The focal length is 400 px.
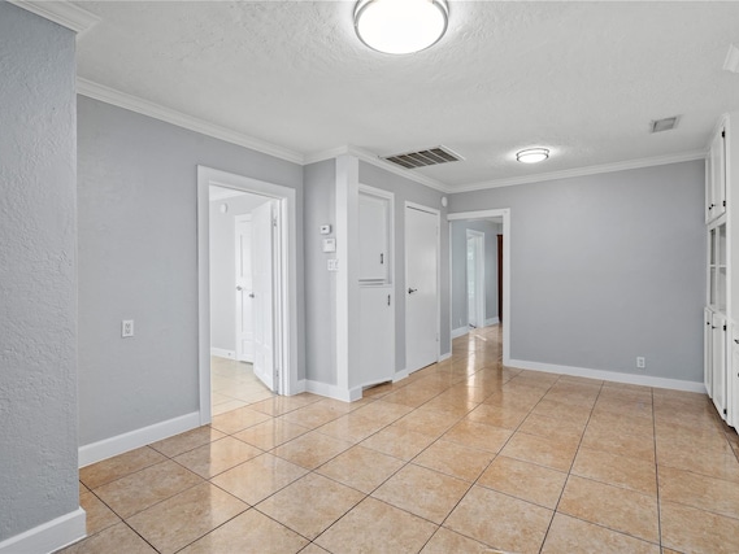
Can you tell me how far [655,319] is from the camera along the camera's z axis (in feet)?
13.6

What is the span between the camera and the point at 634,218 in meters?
4.23

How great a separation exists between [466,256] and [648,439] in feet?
17.7

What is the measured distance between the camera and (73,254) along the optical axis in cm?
191

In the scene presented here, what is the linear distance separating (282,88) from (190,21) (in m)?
0.73

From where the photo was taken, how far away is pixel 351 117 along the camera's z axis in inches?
122

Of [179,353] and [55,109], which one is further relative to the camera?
[179,353]

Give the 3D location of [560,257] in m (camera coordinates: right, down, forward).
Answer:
(2.30, -0.23, 4.70)

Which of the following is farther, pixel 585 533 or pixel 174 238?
pixel 174 238

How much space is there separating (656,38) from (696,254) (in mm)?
2848

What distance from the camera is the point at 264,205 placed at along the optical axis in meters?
4.18

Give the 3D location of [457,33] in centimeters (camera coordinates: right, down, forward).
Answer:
(45, -123, 198)

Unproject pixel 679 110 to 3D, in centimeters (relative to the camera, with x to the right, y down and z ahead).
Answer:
(231, -124, 288)

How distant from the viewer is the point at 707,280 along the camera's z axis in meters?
3.80

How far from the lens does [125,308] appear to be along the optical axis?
108 inches

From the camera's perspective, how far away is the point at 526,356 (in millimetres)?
4945

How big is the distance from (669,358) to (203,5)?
4.96 metres

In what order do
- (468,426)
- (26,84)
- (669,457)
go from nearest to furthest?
(26,84) < (669,457) < (468,426)

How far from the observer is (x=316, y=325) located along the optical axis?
404 centimetres

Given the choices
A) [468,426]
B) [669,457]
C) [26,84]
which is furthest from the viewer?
[468,426]

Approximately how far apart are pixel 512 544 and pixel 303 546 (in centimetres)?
95

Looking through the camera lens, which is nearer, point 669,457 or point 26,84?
point 26,84

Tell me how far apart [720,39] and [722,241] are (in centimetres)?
216
